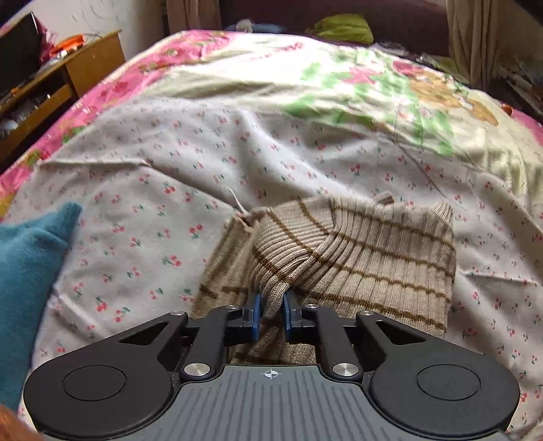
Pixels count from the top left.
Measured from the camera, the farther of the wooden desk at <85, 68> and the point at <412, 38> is the point at <412, 38>.
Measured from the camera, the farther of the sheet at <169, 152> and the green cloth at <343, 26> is the green cloth.
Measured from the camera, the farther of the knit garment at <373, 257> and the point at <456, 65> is the point at <456, 65>.
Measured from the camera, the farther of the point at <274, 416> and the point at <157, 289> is the point at <157, 289>.
